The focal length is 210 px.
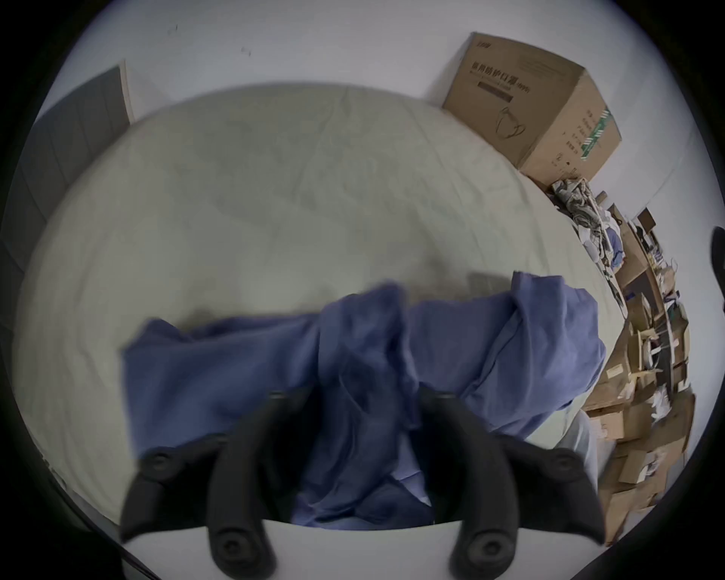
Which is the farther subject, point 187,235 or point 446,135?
point 446,135

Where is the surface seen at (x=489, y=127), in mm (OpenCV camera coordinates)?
(480, -621, 558)

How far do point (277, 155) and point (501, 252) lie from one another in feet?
1.07

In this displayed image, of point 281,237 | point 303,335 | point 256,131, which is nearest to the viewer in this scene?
point 303,335

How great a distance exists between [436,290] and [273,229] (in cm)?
15.7

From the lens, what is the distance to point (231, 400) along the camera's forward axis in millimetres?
109

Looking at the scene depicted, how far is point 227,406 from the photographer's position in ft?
0.35

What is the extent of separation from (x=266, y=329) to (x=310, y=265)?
6.3 centimetres

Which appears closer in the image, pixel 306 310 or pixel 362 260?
pixel 306 310

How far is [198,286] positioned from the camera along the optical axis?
138mm

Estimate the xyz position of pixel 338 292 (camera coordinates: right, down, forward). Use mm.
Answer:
(-19, 1, 164)

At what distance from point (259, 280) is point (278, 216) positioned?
7.1 centimetres

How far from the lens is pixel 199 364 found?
108 millimetres

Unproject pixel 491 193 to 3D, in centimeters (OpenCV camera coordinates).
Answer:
(23.5, -17.9, 32.1)

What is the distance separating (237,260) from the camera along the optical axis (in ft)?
0.51

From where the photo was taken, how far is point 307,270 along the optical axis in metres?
0.17

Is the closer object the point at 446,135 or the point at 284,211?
the point at 284,211

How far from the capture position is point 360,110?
15.78 inches

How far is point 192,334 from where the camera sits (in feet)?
0.39

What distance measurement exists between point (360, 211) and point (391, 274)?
3.14 inches

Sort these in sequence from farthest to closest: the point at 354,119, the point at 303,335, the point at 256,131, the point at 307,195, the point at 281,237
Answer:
the point at 354,119
the point at 256,131
the point at 307,195
the point at 281,237
the point at 303,335

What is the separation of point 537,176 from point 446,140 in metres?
0.44

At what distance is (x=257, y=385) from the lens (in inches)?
4.59
